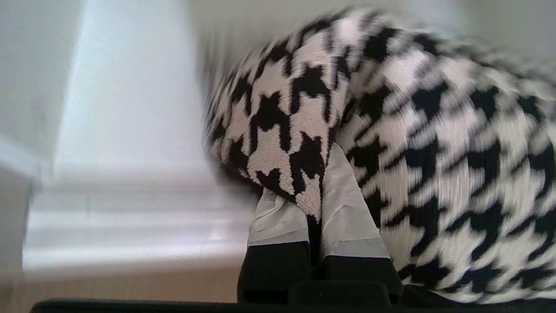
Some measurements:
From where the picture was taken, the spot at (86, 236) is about thirty-four centimetres away.
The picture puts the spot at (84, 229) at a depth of thirty-four centimetres.
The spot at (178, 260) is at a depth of thirty-six centimetres.
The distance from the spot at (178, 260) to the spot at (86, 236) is eleven centimetres.
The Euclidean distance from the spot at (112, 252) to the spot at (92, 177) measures ten centimetres.
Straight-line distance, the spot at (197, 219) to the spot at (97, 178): fourteen centimetres.
